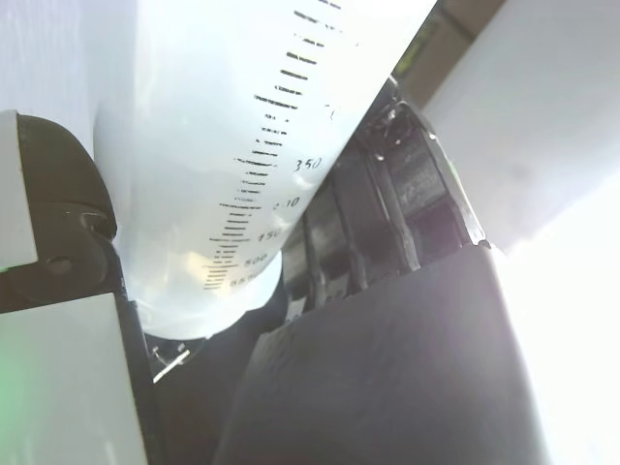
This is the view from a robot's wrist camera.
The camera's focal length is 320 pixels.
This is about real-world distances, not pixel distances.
The spot at (600, 185) and the spot at (549, 35) sit about 189 millimeters from each other.
The actual distance between the spot at (550, 215) and the spot at (528, 190) is close to 45 millimeters.
The spot at (528, 190) lies at roughly 440 millimeters from the camera.
